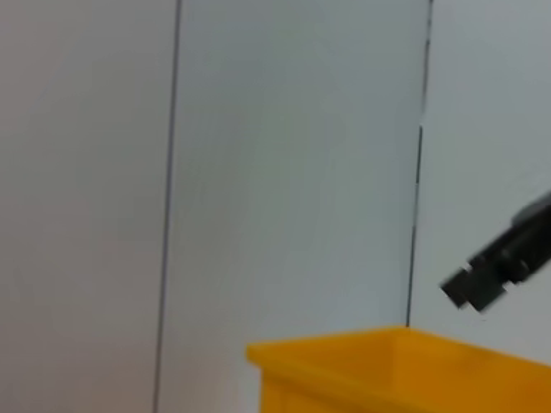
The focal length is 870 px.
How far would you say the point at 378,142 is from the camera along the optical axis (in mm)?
878

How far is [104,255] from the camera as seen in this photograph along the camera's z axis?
1.873 feet

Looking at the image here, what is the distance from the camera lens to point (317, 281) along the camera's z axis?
798 millimetres

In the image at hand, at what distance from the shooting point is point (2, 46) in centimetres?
49.2

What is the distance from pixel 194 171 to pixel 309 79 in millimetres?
173

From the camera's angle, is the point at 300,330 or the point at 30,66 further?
the point at 300,330

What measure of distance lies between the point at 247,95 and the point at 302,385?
26.4 cm

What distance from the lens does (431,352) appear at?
23.77 inches

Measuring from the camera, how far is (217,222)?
667 mm

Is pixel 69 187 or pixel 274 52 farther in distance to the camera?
pixel 274 52

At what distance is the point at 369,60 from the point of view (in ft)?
2.780

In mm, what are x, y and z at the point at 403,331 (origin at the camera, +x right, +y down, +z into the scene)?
(91, 89, 623)

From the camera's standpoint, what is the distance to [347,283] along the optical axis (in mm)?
846

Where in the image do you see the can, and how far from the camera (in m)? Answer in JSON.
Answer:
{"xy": [462, 389], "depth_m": 0.581}

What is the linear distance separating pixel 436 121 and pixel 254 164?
31.7 centimetres

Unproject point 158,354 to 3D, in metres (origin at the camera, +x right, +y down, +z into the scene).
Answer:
(-0.083, 0.105, 0.622)

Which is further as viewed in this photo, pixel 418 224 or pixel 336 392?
pixel 418 224

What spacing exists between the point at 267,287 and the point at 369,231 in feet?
0.593
